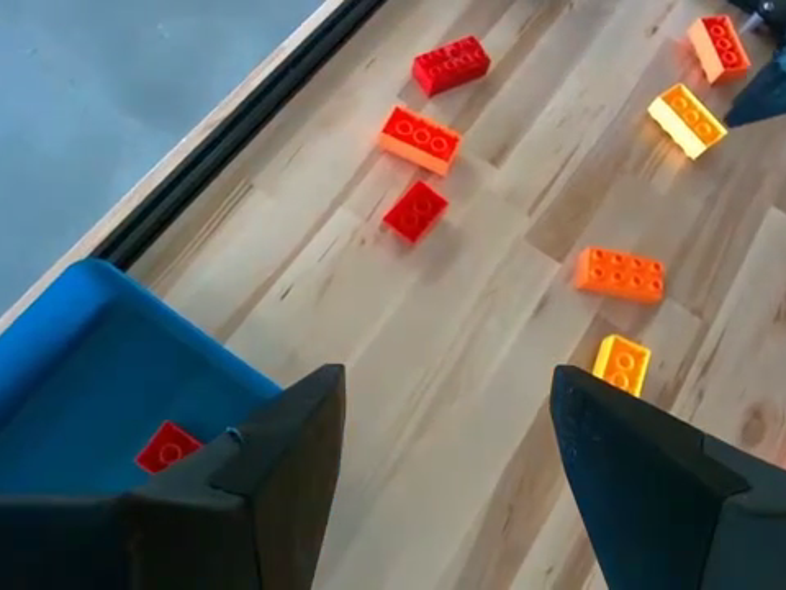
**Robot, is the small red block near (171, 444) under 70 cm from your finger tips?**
Yes

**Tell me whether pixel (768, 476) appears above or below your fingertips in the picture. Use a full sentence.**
In the picture, pixel (768, 476) is below the fingertips.

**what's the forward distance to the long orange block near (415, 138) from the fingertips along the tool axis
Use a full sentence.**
The approach depth from the fingertips to the long orange block near (415, 138) is about 14.4 in.

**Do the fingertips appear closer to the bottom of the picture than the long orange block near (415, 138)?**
Yes.

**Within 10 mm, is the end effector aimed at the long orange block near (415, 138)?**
No

